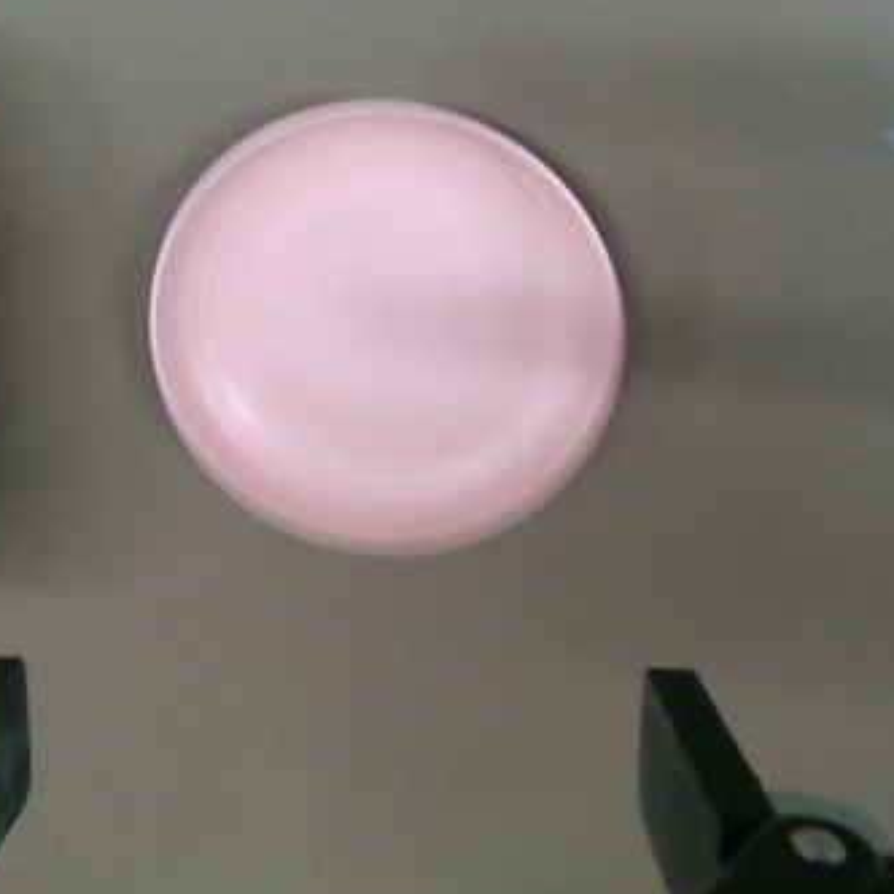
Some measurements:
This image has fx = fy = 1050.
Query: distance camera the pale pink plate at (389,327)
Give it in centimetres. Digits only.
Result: 46.0
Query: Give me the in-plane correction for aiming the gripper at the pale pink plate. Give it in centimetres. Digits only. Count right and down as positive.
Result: (+0.4, -3.7)
